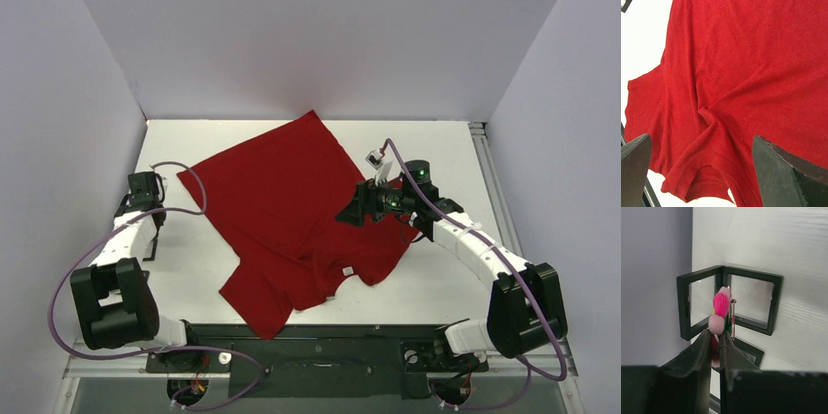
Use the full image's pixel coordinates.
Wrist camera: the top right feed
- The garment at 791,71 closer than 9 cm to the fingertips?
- no
